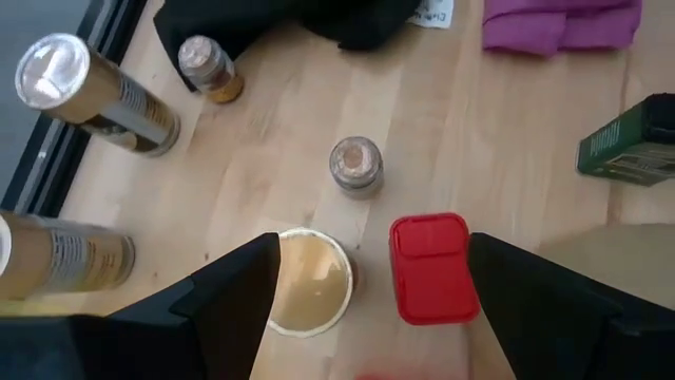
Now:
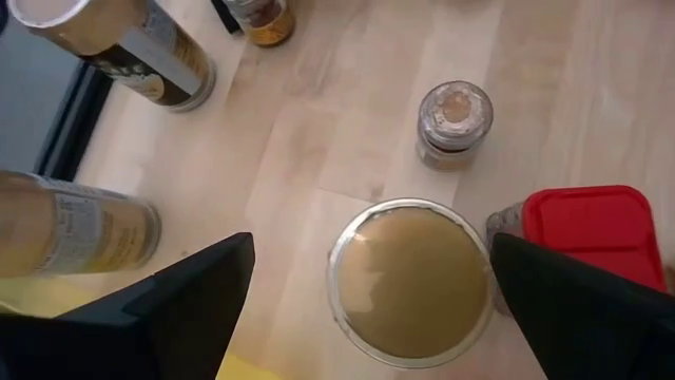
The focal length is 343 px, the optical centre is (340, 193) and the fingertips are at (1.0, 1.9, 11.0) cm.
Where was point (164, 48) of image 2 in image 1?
[136, 112]
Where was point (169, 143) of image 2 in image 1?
[141, 183]
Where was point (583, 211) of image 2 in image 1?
[425, 230]
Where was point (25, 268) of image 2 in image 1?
[27, 290]
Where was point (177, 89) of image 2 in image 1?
[148, 141]
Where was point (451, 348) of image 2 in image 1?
[326, 323]
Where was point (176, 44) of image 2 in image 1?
[146, 108]
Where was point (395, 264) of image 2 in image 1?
[295, 273]
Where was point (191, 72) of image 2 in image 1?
[159, 127]
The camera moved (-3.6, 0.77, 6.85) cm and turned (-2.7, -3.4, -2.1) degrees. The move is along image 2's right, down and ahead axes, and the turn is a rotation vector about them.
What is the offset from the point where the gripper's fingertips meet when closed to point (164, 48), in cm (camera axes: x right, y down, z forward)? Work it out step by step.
Match in image 1: (136, 112)
Lens distortion: small
With the camera's turn undone = (136, 112) rotated by (2.7, 3.4, 2.1) degrees = (164, 91)
Disparity in y = 91 - 48 = 43 px
Pixels from centre = 91 - 193 = -102 px
Depth = (focal length × move down - pixels from centre × move ahead) / disparity = (343 × 0.77 - (-102) × 6.85) / 43 = (264.11 - (-698.7)) / 43 = 962.81 / 43 = 22.4 cm
Right of the camera ≈ -11.6 cm
Down from the camera ≈ -9.6 cm
Offset = (right, down, depth) - fingertips = (-11.6, -9.6, 22.4) - (1.0, 1.9, 11.0) = (-12.6, -11.5, 11.4) cm
Would closing now pinch that exact spot? no
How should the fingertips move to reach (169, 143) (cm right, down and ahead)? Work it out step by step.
Match in image 1: (141, 183)
Lens distortion: small
With the camera's turn undone = (141, 183) rotated by (2.7, 3.4, 2.1) degrees = (168, 161)
Disparity in y = 161 - 143 = 18 px
Pixels from centre = 161 - 193 = -32 px
Depth = (focal length × move down - pixels from centre × move ahead) / disparity = (343 × 0.77 - (-32) × 6.85) / 18 = (264.11 - (-219.2)) / 18 = 483.31 / 18 = 26.9 cm
Right of the camera ≈ -13.6 cm
Down from the camera ≈ -4.0 cm
Offset = (right, down, depth) - fingertips = (-13.6, -4.0, 26.9) - (1.0, 1.9, 11.0) = (-14.6, -5.9, 15.9) cm
Would closing now pinch that exact spot? no
